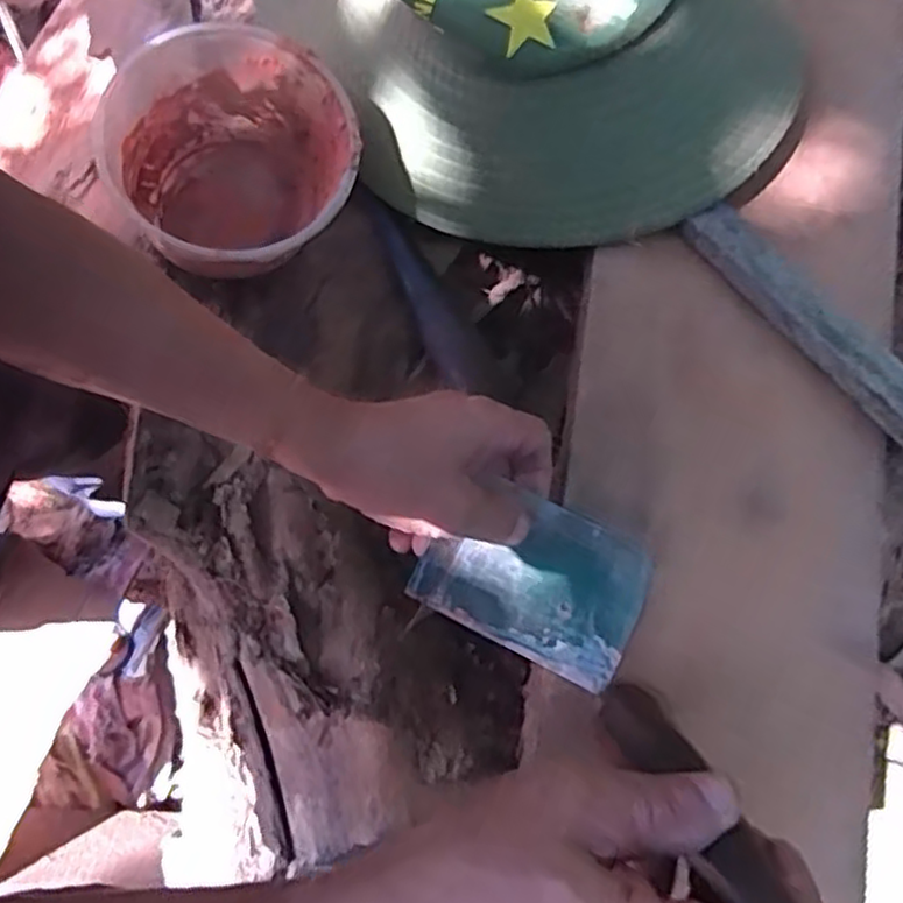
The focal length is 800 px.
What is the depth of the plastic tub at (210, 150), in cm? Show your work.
Edges: (95, 150), (361, 150)
Actual size ≈ 15.6 cm
Apparent size = 361 - 95 = 266 px
Distance from the camera = focal length * actual size / apparent size = 800 * 15.6 / 266 = 46.9 cm
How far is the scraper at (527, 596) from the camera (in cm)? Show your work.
Edges: (430, 543), (626, 645)
Actual size ≈ 11.5 cm
Apparent size = sqrt((626 - 430)^2 + (645 - 543)^2) = 221 px
Distance from the camera = focal length * actual size / apparent size = 800 * 11.5 / 221 = 41.6 cm
